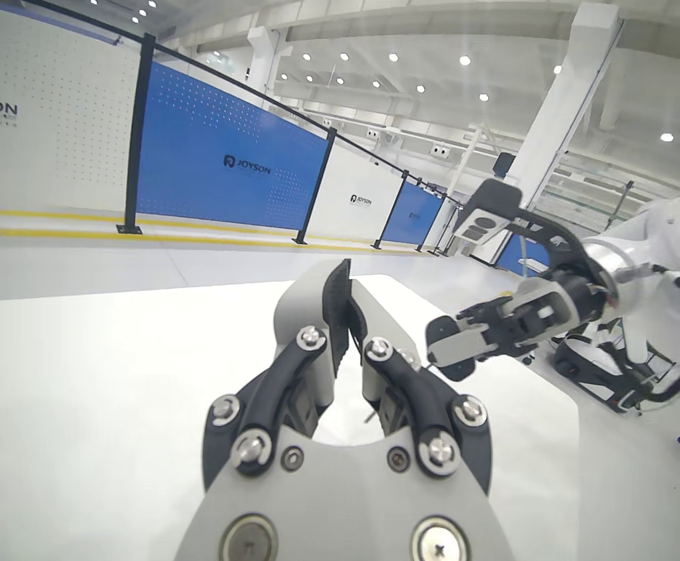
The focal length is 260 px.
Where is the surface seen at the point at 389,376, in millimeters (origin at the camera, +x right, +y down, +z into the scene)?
(13, 30, 79)

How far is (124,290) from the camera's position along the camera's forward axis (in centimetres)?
119.9

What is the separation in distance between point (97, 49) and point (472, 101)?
5476 millimetres

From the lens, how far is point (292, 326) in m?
0.098

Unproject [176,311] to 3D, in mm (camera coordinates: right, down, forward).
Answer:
(-243, 44, 355)

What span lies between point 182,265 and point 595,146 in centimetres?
625.3

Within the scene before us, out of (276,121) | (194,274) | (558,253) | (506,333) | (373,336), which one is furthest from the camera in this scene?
(276,121)

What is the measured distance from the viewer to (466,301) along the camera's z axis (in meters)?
2.839

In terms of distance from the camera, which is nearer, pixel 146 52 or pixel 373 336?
pixel 373 336

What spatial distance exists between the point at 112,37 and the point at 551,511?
91.36 inches

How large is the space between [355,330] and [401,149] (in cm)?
590.9

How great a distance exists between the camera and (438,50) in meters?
4.380

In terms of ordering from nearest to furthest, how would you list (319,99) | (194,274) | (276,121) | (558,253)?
(558,253)
(194,274)
(276,121)
(319,99)

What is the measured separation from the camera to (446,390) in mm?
78

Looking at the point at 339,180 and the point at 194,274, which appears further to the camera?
the point at 339,180

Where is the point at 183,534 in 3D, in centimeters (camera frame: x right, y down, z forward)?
(-11.4, 17.7, 16.2)

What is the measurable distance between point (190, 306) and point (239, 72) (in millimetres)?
6567

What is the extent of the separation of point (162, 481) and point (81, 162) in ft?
6.443

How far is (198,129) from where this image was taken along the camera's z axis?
5.306 ft

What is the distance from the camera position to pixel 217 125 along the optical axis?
167.6cm

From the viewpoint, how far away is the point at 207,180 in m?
1.823

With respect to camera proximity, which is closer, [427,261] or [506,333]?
[506,333]

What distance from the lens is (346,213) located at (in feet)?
9.670
